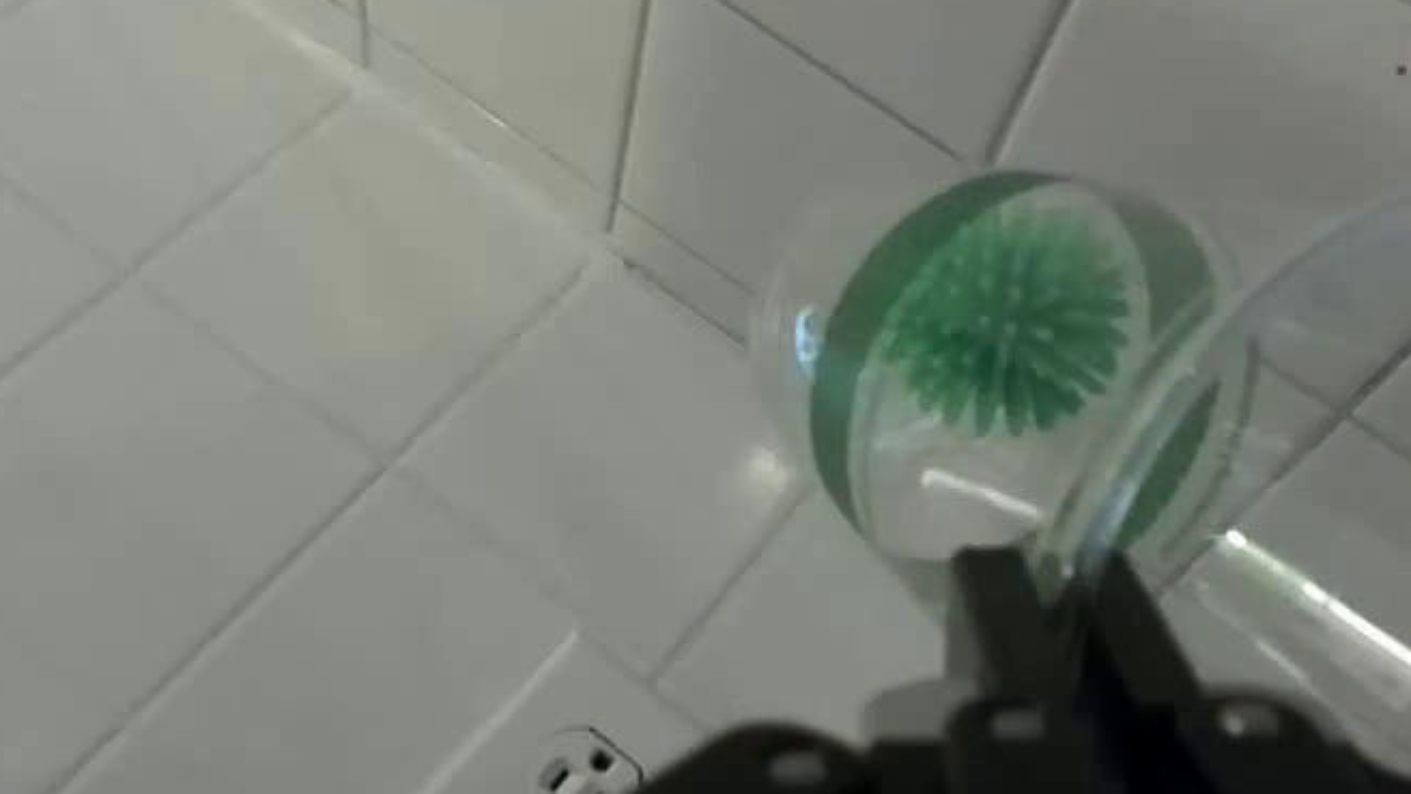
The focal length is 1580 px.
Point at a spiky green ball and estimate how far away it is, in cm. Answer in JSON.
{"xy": [1005, 328], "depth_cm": 19.4}
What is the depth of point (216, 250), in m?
0.55
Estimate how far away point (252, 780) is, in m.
0.46
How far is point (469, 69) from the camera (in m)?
0.54
